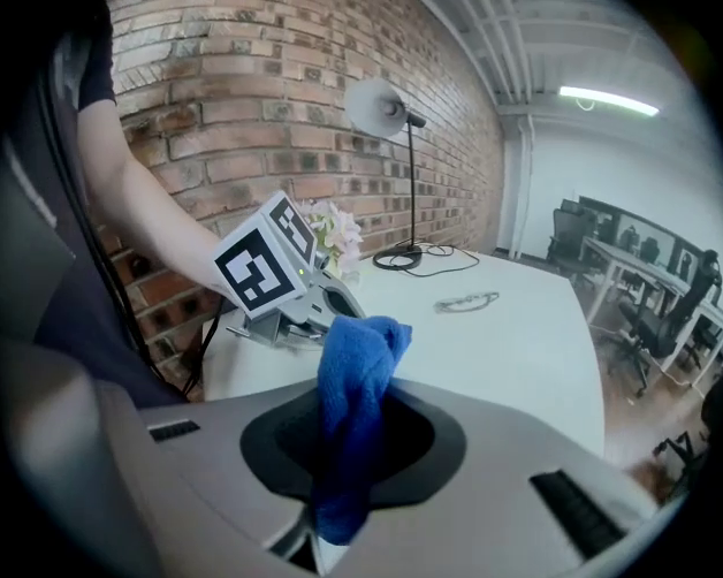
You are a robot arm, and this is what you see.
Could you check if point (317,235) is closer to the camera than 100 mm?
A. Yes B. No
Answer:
B.
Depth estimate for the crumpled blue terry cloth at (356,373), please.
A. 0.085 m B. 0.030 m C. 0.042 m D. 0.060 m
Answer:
D.
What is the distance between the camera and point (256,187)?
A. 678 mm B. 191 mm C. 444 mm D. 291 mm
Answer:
D.
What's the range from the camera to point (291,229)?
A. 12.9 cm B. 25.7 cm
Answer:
A.
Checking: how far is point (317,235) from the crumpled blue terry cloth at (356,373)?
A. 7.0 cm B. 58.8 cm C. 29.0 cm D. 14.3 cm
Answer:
C.
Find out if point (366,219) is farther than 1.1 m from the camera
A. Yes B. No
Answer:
B.
